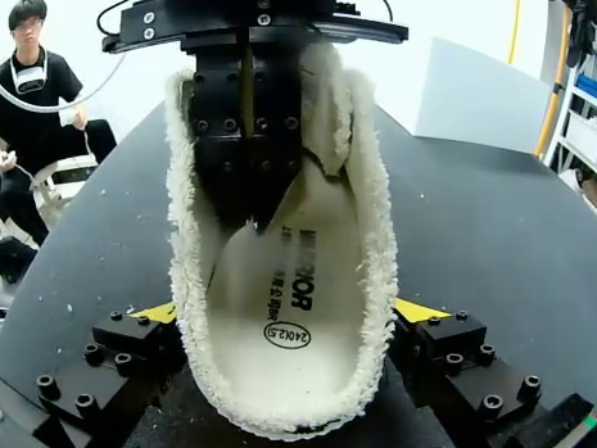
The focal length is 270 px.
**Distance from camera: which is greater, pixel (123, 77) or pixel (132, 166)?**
pixel (123, 77)

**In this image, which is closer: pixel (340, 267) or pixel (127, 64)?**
pixel (340, 267)

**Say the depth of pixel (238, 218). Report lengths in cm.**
11.9

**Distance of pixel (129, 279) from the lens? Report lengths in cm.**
13.4

